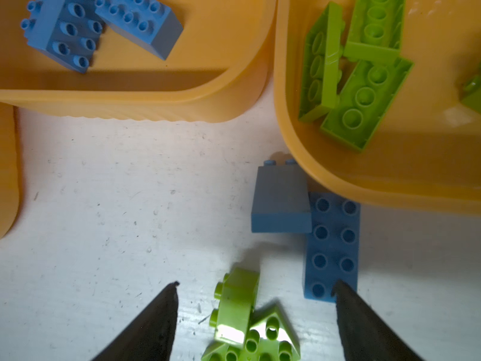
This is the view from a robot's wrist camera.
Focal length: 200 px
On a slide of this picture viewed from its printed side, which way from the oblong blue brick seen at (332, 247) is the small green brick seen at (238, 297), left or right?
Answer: Left
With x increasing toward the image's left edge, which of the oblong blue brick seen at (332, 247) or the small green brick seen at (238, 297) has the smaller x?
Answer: The oblong blue brick
